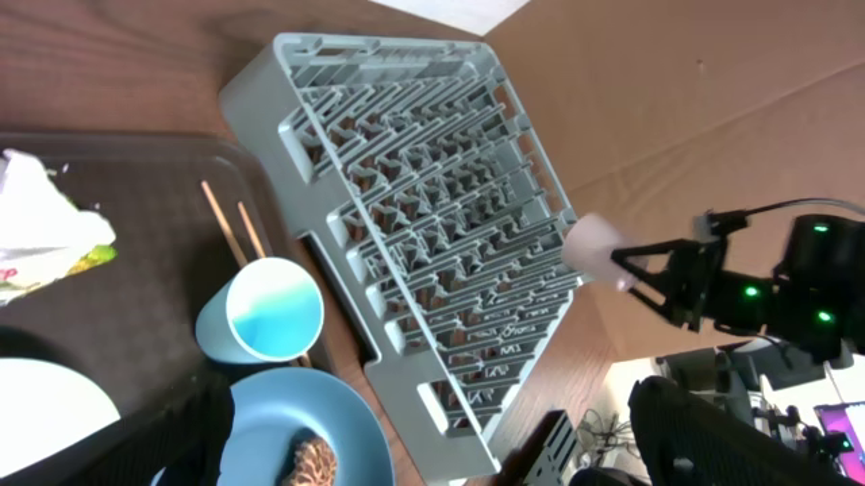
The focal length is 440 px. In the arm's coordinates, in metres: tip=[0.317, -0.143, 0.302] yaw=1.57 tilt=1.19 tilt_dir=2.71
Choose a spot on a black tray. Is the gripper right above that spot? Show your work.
Black tray: at (106, 323)
Going straight down, the gripper lands at: (78, 464)
Error right in the picture ≈ -0.017 m (measured in the arm's xy plane; from this camera angle, the point appears right of the landing spot)
Error up in the picture ≈ 0.088 m
Picture right, in the arm's axes = (cos(yaw), sin(yaw)) = (cos(1.57), sin(1.57)) = (0.001, 1.000)
Picture up, in the arm's axes = (-sin(yaw), cos(yaw)) = (-1.000, 0.001)
Move = error right × picture right + error up × picture up = -0.017 × (0.001, 1.000) + 0.088 × (-1.000, 0.001) = (-0.088, -0.017) m
Target = tip + move = (0.317, -0.143) + (-0.088, -0.017) = (0.229, -0.160) m
Length of the move = √((-0.088)² + (-0.017)²) = 0.090 m
Lined up (within 0.02 m)? 0.090 ≥ 0.02, so no
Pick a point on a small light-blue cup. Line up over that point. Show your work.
Small light-blue cup: at (260, 323)
Going straight down, the gripper lands at: (78, 464)
Error right in the picture ≈ 0.085 m
Error up in the picture ≈ 0.113 m
Picture right, in the arm's axes = (cos(yaw), sin(yaw)) = (cos(1.57), sin(1.57)) = (0.001, 1.000)
Picture up, in the arm's axes = (-sin(yaw), cos(yaw)) = (-1.000, 0.001)
Move = error right × picture right + error up × picture up = 0.085 × (0.001, 1.000) + 0.113 × (-1.000, 0.001) = (-0.113, 0.085) m
Target = tip + move = (0.317, -0.143) + (-0.113, 0.085) = (0.204, -0.058) m
Length of the move = √((-0.113)² + 0.085²) = 0.141 m
Already lined up (within 0.02 m)? 0.141 ≥ 0.02, so no
